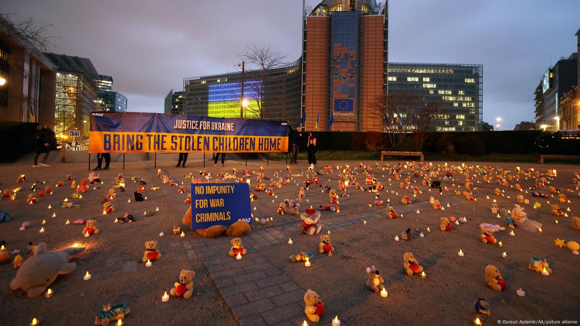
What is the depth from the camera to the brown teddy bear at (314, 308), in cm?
233.6
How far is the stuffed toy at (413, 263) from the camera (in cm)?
329.7
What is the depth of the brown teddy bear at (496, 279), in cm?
293.8
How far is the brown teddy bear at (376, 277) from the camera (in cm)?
288.9
